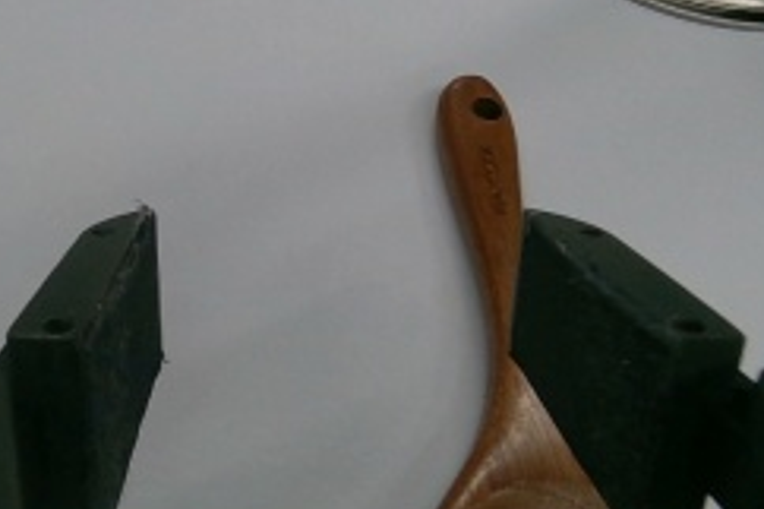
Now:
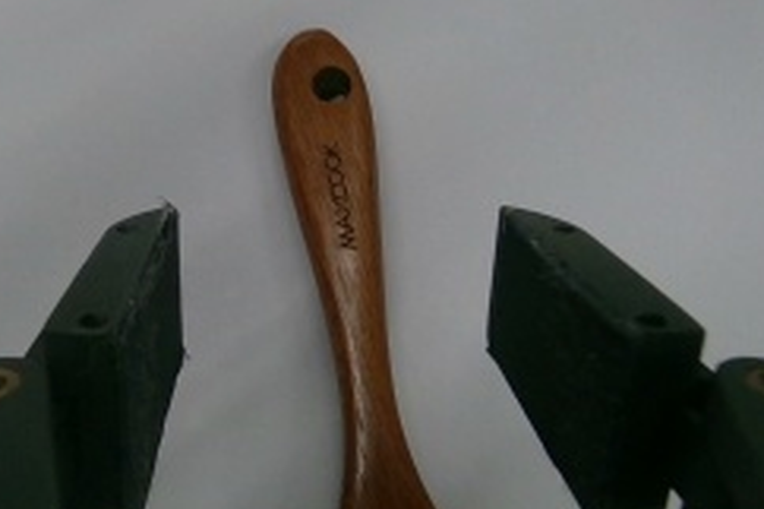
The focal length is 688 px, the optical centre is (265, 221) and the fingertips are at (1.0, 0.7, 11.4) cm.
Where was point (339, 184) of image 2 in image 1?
[492, 172]
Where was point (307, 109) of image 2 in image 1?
[469, 120]
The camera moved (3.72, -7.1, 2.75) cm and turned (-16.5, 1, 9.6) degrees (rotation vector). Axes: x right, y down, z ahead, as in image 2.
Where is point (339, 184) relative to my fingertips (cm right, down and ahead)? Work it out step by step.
In image 1: (492, 172)
Lens distortion: small
With the camera's turn undone = (492, 172) rotated by (16.5, -1, -9.6) degrees = (465, -76)
Parallax in y = -76 - 184 = -260 px
Pixels from centre = -76 - 221 = -297 px
Depth = (focal length * move down - pixels from centre * move ahead) / parallax = (688 * (-7.1) - (-297) * 2.75) / (-260) = (-4884.8 - (-816.75)) / (-260) = -4068.05 / (-260) = 15.6 cm
Right of the camera = (x - centre x) * depth / focal length = (339 - 265) * 15.6 / 688 = 1.7 cm
Down from the camera = (y - centre y) * depth / focal length = (184 - 221) * 15.6 / 688 = -0.8 cm
Offset = (right, down, depth) - fingertips = (1.7, -0.8, 15.6) - (1.0, 0.7, 11.4) = (0.7, -1.5, 4.2) cm
If I closed now, would that point be between the fingertips? no
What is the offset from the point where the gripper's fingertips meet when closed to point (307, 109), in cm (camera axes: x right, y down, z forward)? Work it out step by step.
In image 1: (469, 120)
Lens distortion: small
With the camera's turn undone = (469, 120) rotated by (16.5, -1, -9.6) degrees = (436, -132)
Parallax in y = -132 - 109 = -241 px
Pixels from centre = -132 - 221 = -353 px
Depth = (focal length * move down - pixels from centre * move ahead) / parallax = (688 * (-7.1) - (-353) * 2.75) / (-241) = (-4884.8 - (-970.75)) / (-241) = -3914.05 / (-241) = 16.2 cm
Right of the camera = (x - centre x) * depth / focal length = (307 - 265) * 16.2 / 688 = 1.0 cm
Down from the camera = (y - centre y) * depth / focal length = (109 - 221) * 16.2 / 688 = -2.6 cm
Offset = (right, down, depth) - fingertips = (1.0, -2.6, 16.2) - (1.0, 0.7, 11.4) = (0.0, -3.3, 4.8) cm
If I closed now, would that point be between the fingertips? no
